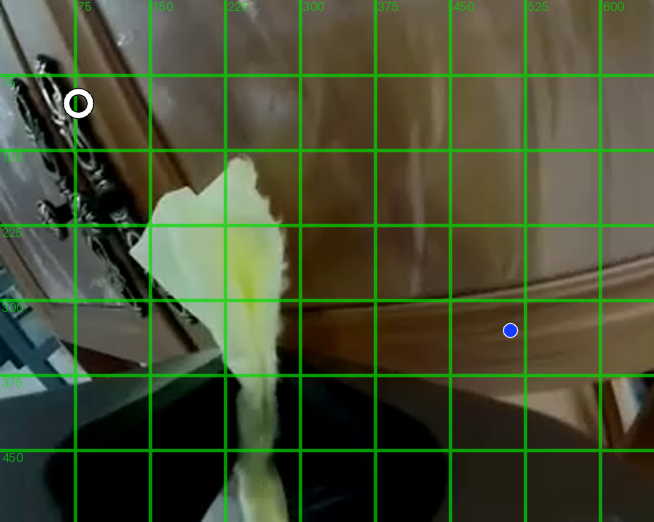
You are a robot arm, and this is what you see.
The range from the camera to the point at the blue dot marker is 4.2 inches.
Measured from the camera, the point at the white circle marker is 3.5 inches away.
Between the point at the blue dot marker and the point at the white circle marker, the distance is 7.1 inches.
